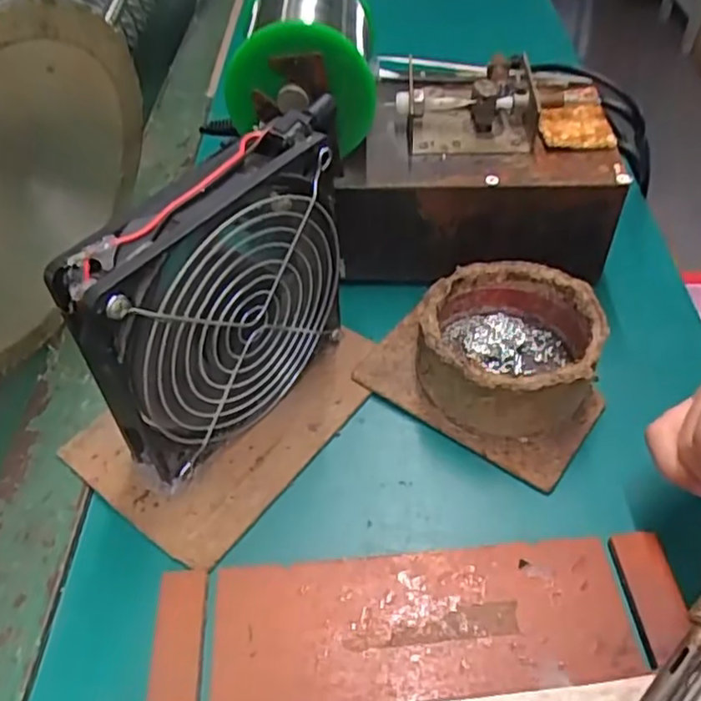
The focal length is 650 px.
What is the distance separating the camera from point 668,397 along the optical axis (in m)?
0.32

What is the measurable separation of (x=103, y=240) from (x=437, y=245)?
18.9 centimetres

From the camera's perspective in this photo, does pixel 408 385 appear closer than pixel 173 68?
Yes

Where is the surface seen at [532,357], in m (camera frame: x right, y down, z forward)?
(0.093, 0.004, 0.332)

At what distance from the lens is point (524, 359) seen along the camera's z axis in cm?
33.1

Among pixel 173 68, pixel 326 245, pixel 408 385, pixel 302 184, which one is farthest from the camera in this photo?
pixel 173 68

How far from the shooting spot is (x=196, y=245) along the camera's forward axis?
0.743 feet

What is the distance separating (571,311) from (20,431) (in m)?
0.28

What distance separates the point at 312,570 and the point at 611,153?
252mm

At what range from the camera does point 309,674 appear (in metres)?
0.23

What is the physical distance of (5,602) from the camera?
0.861 ft

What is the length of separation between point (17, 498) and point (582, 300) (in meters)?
0.28

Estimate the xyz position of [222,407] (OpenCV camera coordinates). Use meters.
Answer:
(-0.056, 0.025, 0.284)

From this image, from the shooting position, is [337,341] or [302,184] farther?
[337,341]

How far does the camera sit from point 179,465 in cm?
28.7

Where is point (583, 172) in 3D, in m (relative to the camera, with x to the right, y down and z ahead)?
(0.117, -0.090, 0.327)

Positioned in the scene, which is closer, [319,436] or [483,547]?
[483,547]

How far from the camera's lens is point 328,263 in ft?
0.99

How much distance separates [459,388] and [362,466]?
5.7 cm

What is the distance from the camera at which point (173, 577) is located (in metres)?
0.26

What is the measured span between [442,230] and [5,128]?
0.23 meters

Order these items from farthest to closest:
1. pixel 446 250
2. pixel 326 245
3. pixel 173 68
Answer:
pixel 173 68
pixel 446 250
pixel 326 245

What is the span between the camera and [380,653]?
24.0cm
